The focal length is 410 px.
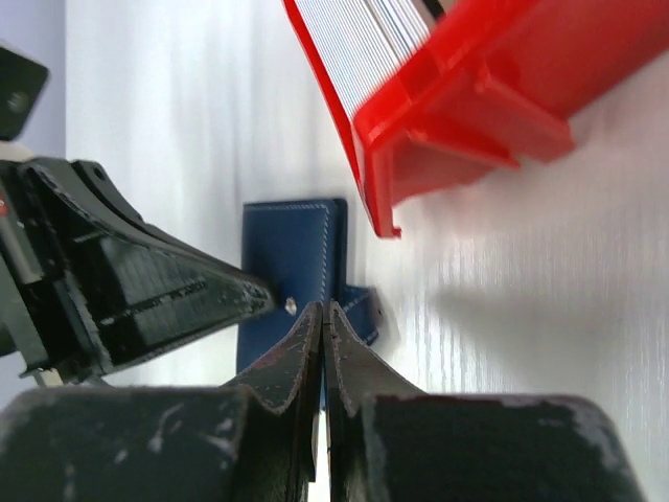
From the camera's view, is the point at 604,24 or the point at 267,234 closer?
the point at 604,24

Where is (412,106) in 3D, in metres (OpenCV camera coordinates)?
(0.014, -0.028, 0.076)

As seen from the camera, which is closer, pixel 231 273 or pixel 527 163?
pixel 527 163

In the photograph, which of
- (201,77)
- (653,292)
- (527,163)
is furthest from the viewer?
(201,77)

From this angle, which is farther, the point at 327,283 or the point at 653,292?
the point at 327,283

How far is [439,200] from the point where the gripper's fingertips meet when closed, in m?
0.061

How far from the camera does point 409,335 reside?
169 mm

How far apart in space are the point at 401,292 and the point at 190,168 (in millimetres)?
214

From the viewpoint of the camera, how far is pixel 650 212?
0.111 m

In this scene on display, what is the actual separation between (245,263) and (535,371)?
6.05 inches

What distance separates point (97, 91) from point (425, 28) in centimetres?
53.5

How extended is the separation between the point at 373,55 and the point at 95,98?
52.2 centimetres

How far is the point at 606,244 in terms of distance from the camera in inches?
4.66

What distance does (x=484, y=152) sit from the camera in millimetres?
99

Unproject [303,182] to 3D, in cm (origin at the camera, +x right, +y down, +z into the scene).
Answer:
(-1.6, -3.8, 21.7)

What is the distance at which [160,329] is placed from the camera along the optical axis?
198mm

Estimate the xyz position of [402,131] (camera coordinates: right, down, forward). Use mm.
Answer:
(14, -24, 81)

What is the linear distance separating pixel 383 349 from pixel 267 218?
0.089 metres

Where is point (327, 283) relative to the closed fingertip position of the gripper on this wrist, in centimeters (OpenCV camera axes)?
(0.1, -0.7, 3.5)

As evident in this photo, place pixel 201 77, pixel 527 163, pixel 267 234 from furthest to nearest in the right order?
pixel 201 77, pixel 267 234, pixel 527 163

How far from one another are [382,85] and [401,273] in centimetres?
10.3

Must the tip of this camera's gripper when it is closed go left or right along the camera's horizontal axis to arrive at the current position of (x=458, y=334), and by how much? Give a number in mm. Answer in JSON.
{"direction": "right", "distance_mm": 50}

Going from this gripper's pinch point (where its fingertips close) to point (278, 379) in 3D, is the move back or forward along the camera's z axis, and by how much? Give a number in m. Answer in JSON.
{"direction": "back", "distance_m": 0.069}

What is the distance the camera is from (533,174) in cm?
13.3

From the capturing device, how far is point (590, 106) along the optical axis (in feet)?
0.398

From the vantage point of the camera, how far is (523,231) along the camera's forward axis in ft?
0.445

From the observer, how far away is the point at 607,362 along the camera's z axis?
4.66 inches
